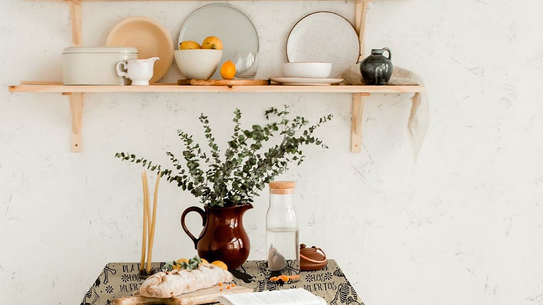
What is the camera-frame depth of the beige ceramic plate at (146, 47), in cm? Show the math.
Edge pixels: (116, 24), (169, 68)
Real span across the view ≈ 22.0 cm
Span in pixels = √((169 - 116)² + (68 - 24)²) = 69 px
Focal length ≈ 790 px
Distance from the camera = focal length × real span / span in pixels = 790 × 22.0 / 69 = 251.9 cm
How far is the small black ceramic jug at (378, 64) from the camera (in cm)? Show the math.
Edge pixels: (376, 49), (376, 85)
Real span across the view ≈ 10.8 cm
Span in pixels = 85 - 49 = 36 px
Distance from the camera = focal length × real span / span in pixels = 790 × 10.8 / 36 = 237.0 cm
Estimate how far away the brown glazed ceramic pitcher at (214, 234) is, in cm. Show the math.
Edge pixels: (184, 231), (246, 231)
Real span across the view ≈ 16.7 cm
Span in pixels = 246 - 184 = 62 px
Distance from the camera = focal length × real span / span in pixels = 790 × 16.7 / 62 = 212.8 cm
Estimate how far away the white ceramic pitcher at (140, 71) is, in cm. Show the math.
Edge pixels: (116, 64), (157, 60)
Real span across the view ≈ 12.1 cm
Span in pixels = √((157 - 116)² + (64 - 60)²) = 41 px
Distance from the camera = focal length × real span / span in pixels = 790 × 12.1 / 41 = 233.1 cm
